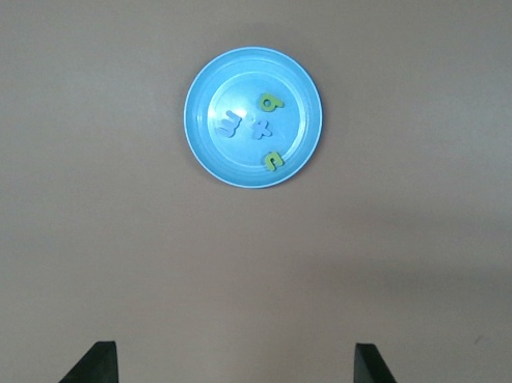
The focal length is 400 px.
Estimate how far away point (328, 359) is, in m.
0.66
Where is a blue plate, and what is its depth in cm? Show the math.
Position in the image: (253, 106)
Edge pixels: (252, 47), (252, 187)
Size in pixels = 187 - 47 = 140 px
Physical size ~ 19.8 cm
Distance from the camera = focal length * physical size / size in pixels = 400 * 19.8 / 140 = 56.6 cm
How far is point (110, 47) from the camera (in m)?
0.59
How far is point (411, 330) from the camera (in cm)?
64.5
